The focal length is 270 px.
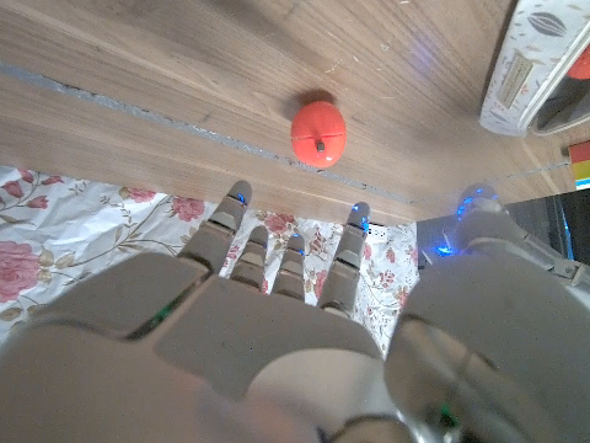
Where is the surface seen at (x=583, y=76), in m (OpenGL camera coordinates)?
(0.208, 0.096, -0.185)

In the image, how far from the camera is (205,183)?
50.1cm

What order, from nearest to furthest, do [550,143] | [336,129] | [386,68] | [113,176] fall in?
[386,68] < [336,129] < [550,143] < [113,176]

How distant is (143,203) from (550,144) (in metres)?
0.659

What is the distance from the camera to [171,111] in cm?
29.9

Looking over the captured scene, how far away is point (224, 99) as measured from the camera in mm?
278

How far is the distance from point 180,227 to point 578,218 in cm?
184.0

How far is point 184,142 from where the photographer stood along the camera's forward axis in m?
0.360

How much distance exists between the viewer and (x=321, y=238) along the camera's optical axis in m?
0.770

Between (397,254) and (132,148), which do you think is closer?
(132,148)

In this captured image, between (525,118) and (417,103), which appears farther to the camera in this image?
(417,103)

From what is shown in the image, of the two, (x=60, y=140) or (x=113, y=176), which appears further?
(x=113, y=176)

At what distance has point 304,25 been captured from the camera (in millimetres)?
199

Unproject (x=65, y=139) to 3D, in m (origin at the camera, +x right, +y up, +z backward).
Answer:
(-0.273, 0.090, -0.358)

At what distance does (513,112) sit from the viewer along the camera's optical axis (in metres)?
0.224

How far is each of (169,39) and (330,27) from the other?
11.9 cm

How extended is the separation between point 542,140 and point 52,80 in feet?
1.798

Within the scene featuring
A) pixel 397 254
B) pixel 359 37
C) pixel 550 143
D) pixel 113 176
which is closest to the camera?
pixel 359 37

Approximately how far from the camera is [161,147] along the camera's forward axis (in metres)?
0.374

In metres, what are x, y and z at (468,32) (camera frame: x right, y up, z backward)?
(0.130, 0.129, -0.198)

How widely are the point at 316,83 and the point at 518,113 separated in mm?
174

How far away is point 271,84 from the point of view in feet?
0.845

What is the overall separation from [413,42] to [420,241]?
896mm
